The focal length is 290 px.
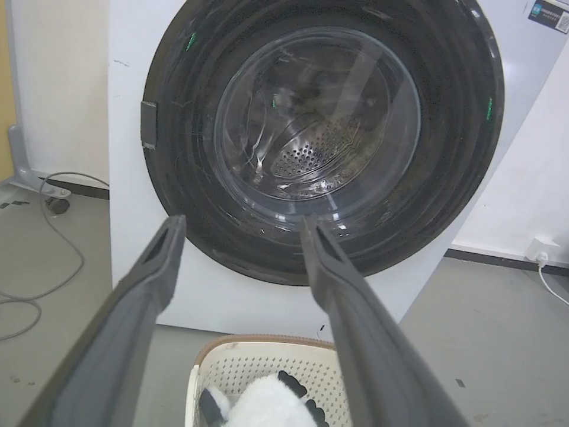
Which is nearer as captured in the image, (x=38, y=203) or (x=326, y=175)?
(x=326, y=175)

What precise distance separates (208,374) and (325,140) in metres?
0.445

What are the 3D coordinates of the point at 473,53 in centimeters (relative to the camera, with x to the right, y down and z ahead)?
(22.6, -19.2, 36.0)

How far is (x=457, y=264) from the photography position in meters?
1.238

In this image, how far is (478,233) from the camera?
4.032 ft

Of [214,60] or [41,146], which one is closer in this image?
[214,60]

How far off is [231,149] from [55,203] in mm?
769

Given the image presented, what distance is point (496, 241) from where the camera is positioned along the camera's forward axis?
4.131ft

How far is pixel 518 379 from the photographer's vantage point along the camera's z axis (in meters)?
0.793

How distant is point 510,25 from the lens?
0.389 meters

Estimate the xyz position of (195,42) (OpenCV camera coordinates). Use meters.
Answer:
(-0.107, -0.206, 0.331)

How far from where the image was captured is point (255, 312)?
60.7cm

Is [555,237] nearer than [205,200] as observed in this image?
No

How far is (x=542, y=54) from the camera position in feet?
1.346

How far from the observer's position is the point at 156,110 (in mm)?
355

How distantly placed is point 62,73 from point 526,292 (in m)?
1.804

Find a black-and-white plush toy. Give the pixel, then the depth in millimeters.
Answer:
(269,403), 444 millimeters

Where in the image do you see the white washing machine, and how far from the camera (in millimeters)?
(127, 178), 433 millimeters

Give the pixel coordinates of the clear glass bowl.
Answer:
(316, 118)

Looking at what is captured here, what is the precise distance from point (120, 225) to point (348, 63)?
1.461 ft

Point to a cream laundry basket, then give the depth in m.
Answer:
[251, 361], 0.521 m
